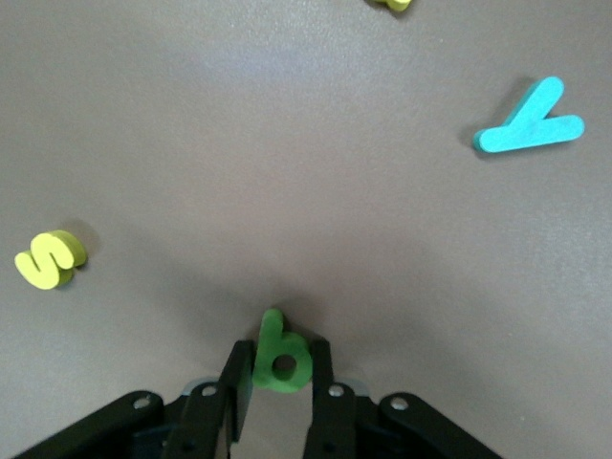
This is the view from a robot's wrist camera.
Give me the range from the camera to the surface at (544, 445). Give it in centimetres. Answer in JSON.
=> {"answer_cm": 15.7}
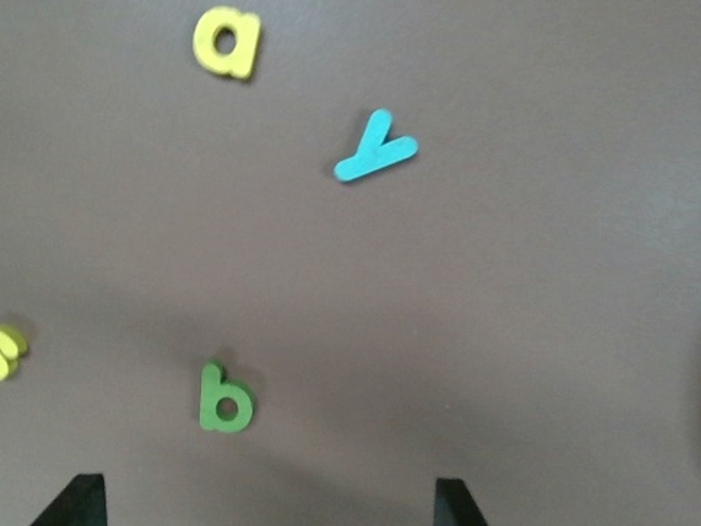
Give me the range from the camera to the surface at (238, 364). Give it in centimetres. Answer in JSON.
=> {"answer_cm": 25.5}
